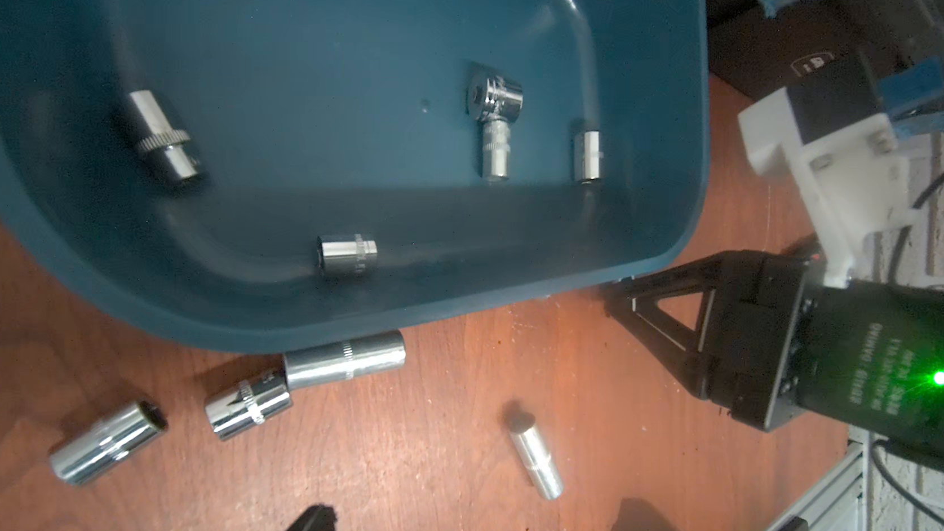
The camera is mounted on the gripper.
Query: How far laterally do the gripper fingers have to travel to be aligned with the stubby chrome socket @ column 494, row 96?
Result: right: 0.006 m
Query: Does the slim chrome socket @ column 137, row 424 lie on the left-hand or right-hand side of the gripper?
Result: left
Query: To aim straight at the stubby chrome socket @ column 494, row 96, how far up or down in the end effector's frame should the gripper travel?
Result: up: 0.085 m
Query: Question for the scene: gripper goes 0.1 m ahead in its facing direction — is the stubby chrome socket @ column 494, row 96 still beyond it? (yes/no)
Result: yes
